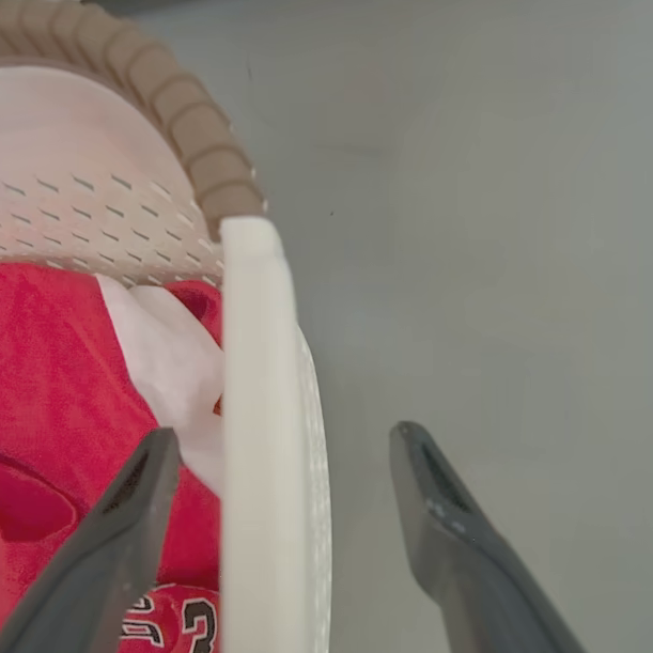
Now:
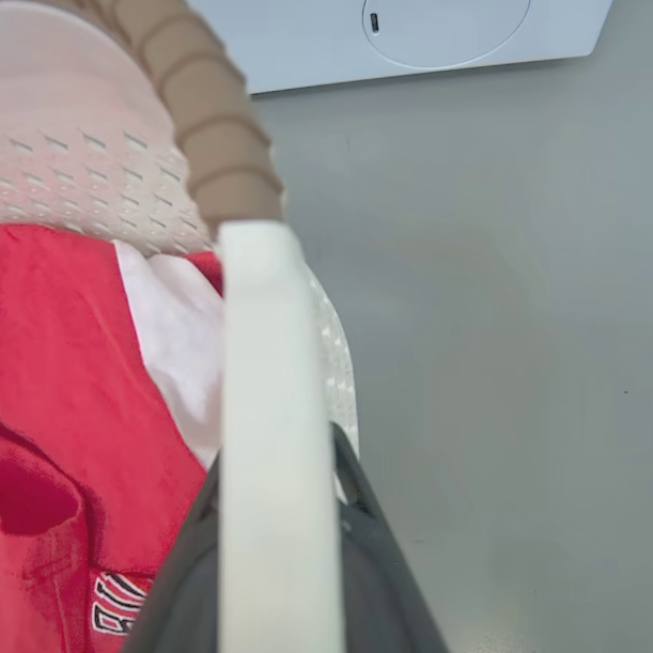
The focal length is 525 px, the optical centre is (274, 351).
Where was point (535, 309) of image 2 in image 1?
[620, 548]
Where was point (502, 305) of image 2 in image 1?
[552, 542]
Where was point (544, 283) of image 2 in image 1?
[636, 496]
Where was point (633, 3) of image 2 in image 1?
out of view
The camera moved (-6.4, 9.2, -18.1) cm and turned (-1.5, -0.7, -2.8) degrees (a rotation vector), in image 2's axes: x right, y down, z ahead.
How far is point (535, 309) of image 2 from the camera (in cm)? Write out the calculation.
Same point in image 1: (620, 548)
Lens distortion: small
Without the rotation = (620, 548) rotated by (1.5, 0.7, 2.8) degrees = (616, 551)
Shift in y = 551 − 309 = 242 px
Pixels from centre = 551 − 351 = 200 px
Depth = (focal length × move down − pixels from centre × move ahead) ÷ shift = (525 × 9.2 − 200 × (-18.1)) ÷ 242 = (4830 − (-3620)) ÷ 242 = 8450 ÷ 242 = 34.9 cm
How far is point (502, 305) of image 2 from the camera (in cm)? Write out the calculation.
Same point in image 1: (552, 542)
Lens distortion: small
Without the rotation = (552, 542) rotated by (1.5, 0.7, 2.8) degrees = (548, 541)
Shift in y = 541 − 305 = 236 px
Pixels from centre = 541 − 351 = 190 px
Depth = (focal length × move down − pixels from centre × move ahead) ÷ shift = (525 × 9.2 − 190 × (-18.1)) ÷ 236 = (4830 − (-3439)) ÷ 236 = 8269 ÷ 236 = 35.0 cm
